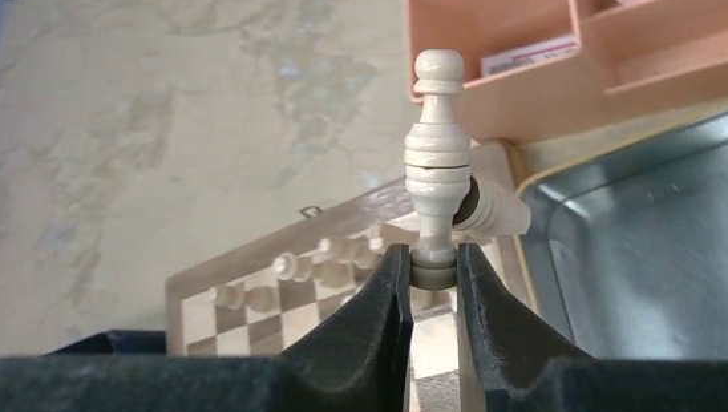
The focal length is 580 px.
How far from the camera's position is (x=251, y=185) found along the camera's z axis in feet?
1.52

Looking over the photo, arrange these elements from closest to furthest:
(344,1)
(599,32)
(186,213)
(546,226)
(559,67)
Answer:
1. (559,67)
2. (599,32)
3. (546,226)
4. (344,1)
5. (186,213)

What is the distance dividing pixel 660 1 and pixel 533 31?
8.6 cm

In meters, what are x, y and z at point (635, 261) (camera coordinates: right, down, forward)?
(0.136, 0.028, 0.275)

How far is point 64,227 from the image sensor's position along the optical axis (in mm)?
617

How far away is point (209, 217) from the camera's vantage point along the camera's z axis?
486mm

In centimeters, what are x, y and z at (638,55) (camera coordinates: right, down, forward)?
(14.3, -7.9, 28.3)

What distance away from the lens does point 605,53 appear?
266 millimetres

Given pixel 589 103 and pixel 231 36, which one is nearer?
pixel 589 103

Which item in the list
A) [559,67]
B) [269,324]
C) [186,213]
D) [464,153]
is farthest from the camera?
[186,213]

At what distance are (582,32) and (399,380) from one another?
0.20 metres

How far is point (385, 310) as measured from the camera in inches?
3.84

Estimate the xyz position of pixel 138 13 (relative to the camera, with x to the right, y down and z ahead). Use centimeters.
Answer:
(-23.0, -19.8, 62.4)

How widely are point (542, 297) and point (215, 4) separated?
0.41m

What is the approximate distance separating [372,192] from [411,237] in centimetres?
4.3

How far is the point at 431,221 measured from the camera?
0.14 m

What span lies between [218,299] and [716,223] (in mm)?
320

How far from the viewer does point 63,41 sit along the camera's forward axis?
2.332ft

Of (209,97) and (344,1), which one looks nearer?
(344,1)

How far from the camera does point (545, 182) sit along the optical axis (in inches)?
10.46

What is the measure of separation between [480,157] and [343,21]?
0.608 ft

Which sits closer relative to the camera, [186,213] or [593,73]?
[593,73]

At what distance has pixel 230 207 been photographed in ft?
1.55
